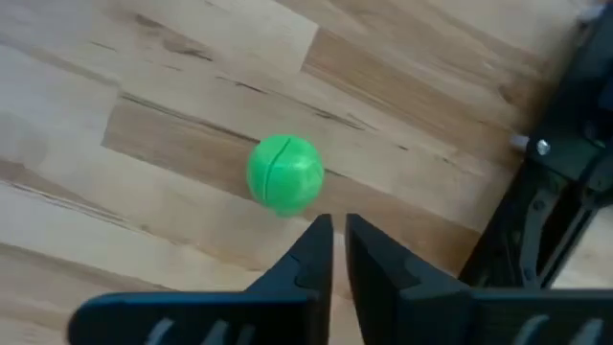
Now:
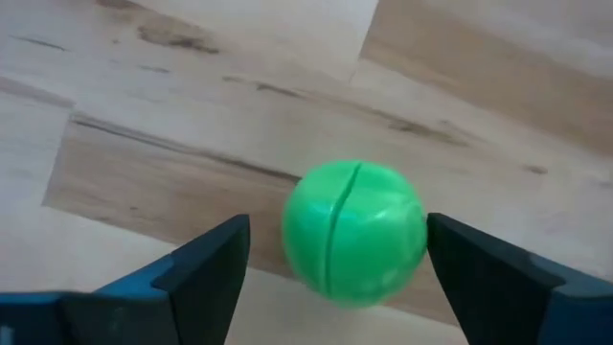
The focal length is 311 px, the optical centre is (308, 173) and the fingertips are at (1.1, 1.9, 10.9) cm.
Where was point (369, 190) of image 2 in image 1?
[291, 153]
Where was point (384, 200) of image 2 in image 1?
[297, 159]
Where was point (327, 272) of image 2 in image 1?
[266, 192]
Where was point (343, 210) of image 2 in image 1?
[276, 162]
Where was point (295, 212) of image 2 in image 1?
[254, 162]
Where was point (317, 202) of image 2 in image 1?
[264, 157]
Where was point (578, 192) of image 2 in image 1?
[428, 163]
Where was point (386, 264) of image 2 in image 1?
[294, 190]
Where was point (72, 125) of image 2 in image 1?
[119, 98]
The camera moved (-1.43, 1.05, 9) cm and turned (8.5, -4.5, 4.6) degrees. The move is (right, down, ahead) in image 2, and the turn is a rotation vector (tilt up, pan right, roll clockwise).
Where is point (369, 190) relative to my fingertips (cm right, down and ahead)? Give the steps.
Match in image 1: (291, 153)
Lens distortion: small
Corrected for the turn = (291, 153) rotated by (-8.5, 4.5, -4.6) degrees = (316, 200)
Disparity in x = 316 - 369 = -53 px
Pixels from centre = 316 - 308 = 8 px
Depth = (focal length * move right - pixels from centre * move ahead) / disparity = (311 * (-1.43) - 8 * 9) / (-53) = (-444.73 - 72) / (-53) = -516.73 / (-53) = 9.7 cm
Right of the camera = (x - centre x) * depth / focal length = (369 - 308) * 9.7 / 311 = 1.9 cm
Down from the camera = (y - centre y) * depth / focal length = (190 - 173) * 9.7 / 311 = 0.5 cm
Offset = (right, down, depth) - fingertips = (1.9, 0.5, 9.7) - (1.1, 1.9, 10.9) = (0.8, -1.4, -1.2) cm
Would closing now pinch that exact spot? maybe
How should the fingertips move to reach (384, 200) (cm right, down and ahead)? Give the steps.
Match in image 1: (297, 159)
Lens distortion: small
Corrected for the turn = (297, 159) rotated by (-8.5, 4.5, -4.6) degrees = (322, 205)
Disparity in x = 322 - 384 = -62 px
Pixels from centre = 322 - 308 = 14 px
Depth = (focal length * move right - pixels from centre * move ahead) / disparity = (311 * (-1.43) - 14 * 9) / (-62) = (-444.73 - 126) / (-62) = -570.73 / (-62) = 9.2 cm
Right of the camera = (x - centre x) * depth / focal length = (384 - 308) * 9.2 / 311 = 2.2 cm
Down from the camera = (y - centre y) * depth / focal length = (200 - 173) * 9.2 / 311 = 0.8 cm
Offset = (right, down, depth) - fingertips = (2.2, 0.8, 9.2) - (1.1, 1.9, 10.9) = (1.1, -1.1, -1.7) cm
Would closing now pinch that exact spot? maybe
